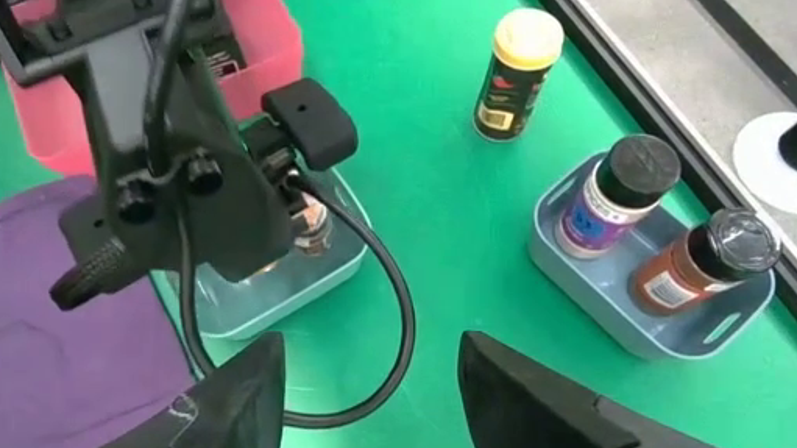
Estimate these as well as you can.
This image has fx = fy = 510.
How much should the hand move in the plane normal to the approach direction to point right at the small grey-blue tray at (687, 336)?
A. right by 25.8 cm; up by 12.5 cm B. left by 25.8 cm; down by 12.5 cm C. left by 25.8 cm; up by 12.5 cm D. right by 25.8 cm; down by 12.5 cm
D. right by 25.8 cm; down by 12.5 cm
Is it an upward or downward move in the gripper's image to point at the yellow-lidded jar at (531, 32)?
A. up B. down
A. up
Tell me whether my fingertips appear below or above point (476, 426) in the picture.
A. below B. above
B. above
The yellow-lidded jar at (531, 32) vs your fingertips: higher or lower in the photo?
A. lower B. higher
B. higher
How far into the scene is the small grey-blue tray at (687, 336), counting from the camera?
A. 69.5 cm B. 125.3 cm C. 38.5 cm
C. 38.5 cm
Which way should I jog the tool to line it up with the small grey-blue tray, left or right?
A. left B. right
B. right
